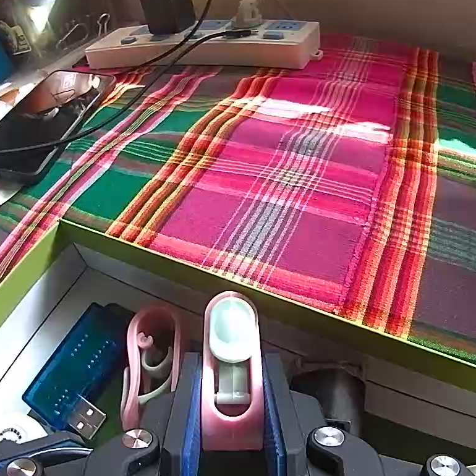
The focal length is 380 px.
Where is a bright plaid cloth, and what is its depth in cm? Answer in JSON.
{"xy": [392, 188], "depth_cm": 19.2}
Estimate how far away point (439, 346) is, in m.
0.136
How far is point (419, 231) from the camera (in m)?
0.173
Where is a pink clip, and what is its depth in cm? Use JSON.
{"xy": [230, 428], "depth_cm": 10.1}
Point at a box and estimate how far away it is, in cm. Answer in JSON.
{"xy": [426, 391], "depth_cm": 10.9}
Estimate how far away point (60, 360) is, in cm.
13.9
